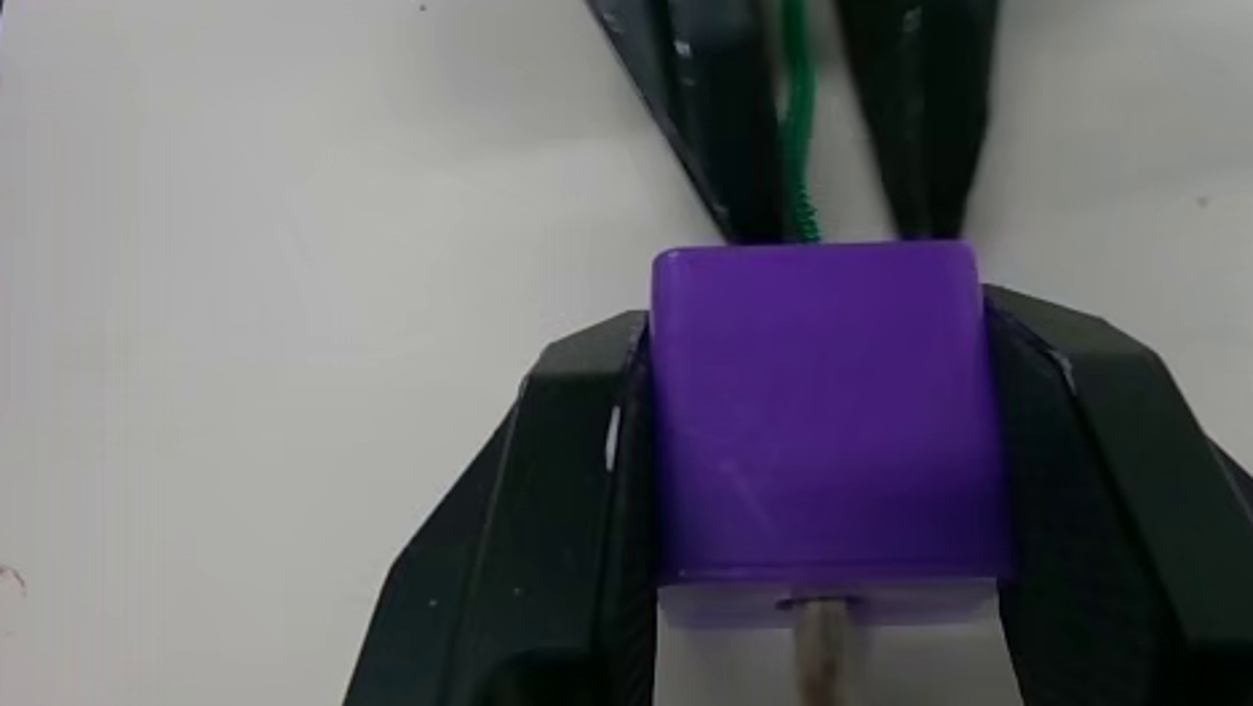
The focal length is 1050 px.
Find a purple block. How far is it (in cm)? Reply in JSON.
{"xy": [821, 373], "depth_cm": 8.3}
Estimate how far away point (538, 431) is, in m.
0.072
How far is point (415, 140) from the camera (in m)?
0.125
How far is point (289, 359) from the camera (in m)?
0.116
